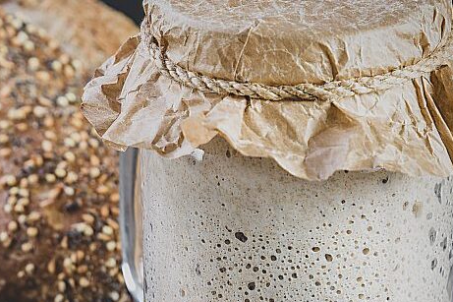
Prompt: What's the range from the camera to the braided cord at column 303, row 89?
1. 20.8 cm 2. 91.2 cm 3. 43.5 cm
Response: 3. 43.5 cm

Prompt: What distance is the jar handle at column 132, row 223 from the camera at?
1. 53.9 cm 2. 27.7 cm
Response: 1. 53.9 cm

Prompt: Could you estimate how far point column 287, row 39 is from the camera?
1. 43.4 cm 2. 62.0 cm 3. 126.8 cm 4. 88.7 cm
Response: 1. 43.4 cm

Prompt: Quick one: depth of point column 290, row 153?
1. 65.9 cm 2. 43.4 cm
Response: 2. 43.4 cm

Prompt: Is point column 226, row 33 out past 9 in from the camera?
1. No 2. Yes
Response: 2. Yes

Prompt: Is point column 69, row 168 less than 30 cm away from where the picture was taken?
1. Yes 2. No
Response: 2. No

